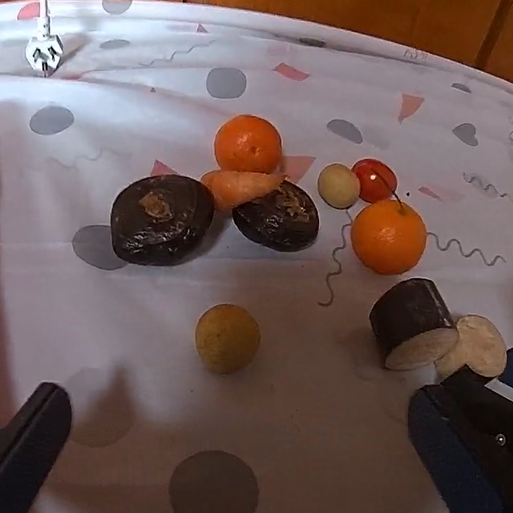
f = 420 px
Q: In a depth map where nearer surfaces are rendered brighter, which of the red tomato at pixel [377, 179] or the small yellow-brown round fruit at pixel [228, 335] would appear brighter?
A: the small yellow-brown round fruit
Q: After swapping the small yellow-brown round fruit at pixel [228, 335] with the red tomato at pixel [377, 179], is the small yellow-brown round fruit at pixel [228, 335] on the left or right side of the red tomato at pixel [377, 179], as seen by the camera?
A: right
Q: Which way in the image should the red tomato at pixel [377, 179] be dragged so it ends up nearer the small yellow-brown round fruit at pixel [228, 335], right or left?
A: left
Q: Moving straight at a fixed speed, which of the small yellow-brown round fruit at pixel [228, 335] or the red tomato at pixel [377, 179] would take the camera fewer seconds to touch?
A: the small yellow-brown round fruit
